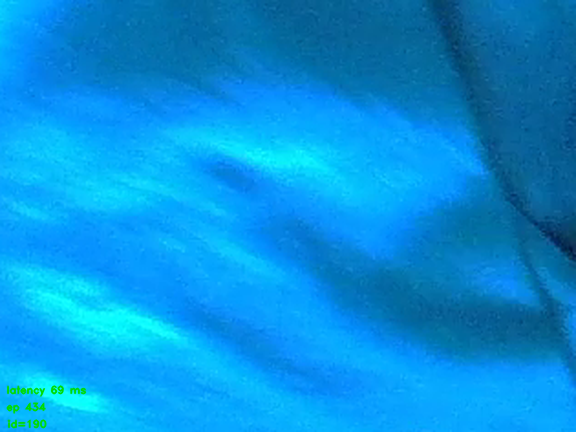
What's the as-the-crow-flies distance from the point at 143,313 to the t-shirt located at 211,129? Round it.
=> 4 cm
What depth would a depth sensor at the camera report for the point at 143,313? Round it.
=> 13 cm
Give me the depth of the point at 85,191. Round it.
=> 12 cm
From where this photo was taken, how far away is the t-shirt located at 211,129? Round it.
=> 12 cm
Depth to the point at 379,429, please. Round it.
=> 14 cm
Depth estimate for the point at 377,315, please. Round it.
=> 13 cm
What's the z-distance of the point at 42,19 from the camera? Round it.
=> 11 cm
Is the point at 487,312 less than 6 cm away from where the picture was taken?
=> nope
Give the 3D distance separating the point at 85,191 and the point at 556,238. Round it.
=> 8 cm
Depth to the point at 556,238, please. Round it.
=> 12 cm
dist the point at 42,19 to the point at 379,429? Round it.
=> 9 cm
